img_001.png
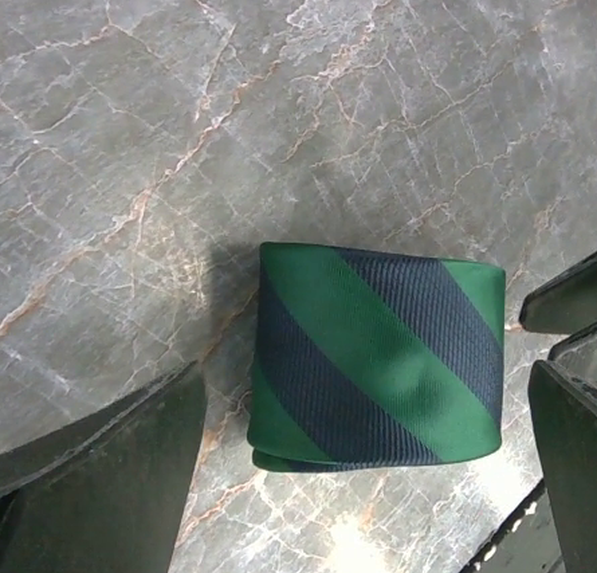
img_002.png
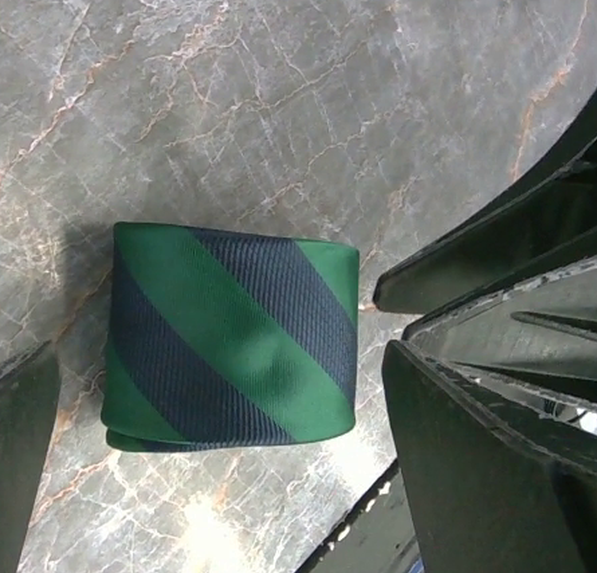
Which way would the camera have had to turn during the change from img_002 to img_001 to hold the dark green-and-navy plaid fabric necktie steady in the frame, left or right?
right
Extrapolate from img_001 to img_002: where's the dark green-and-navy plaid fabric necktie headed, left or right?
left
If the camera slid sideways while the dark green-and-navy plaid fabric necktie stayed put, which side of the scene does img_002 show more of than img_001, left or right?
right
